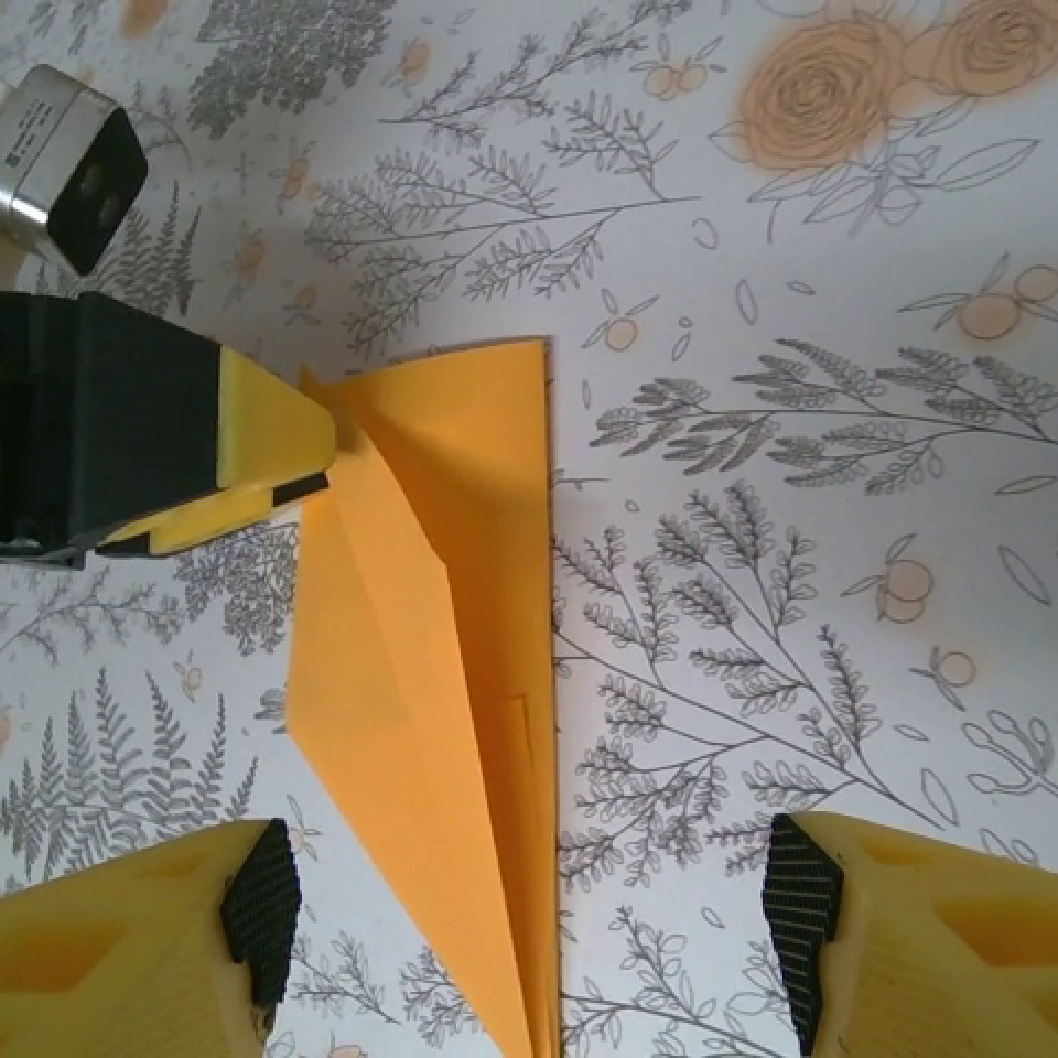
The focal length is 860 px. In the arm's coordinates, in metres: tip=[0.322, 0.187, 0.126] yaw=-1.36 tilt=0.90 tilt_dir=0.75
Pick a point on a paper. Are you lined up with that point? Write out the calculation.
Paper: pixel (419, 706)
Spot straight below the gripper: (811, 819)
Offset right in the image ≈ -0.094 m
Offset up in the image ≈ 0.029 m
Image right, in the arm's axes = (cos(yaw), sin(yaw)) = (cos(-1.36), sin(-1.36)) = (0.209, -0.978)
Image up, in the arm's axes = (-sin(yaw), cos(yaw)) = (0.978, 0.209)
Move = offset right × image right + offset up × image up = -0.094 × (0.209, -0.978) + 0.029 × (0.978, 0.209) = (0.009, 0.098) m
Goal = tip + move = (0.322, 0.187) + (0.009, 0.098) = (0.331, 0.285) m
Distance to move = √(0.009² + 0.098²) = 0.098 m
Lined up (within 0.02 m)? 0.098 ≥ 0.02, so no
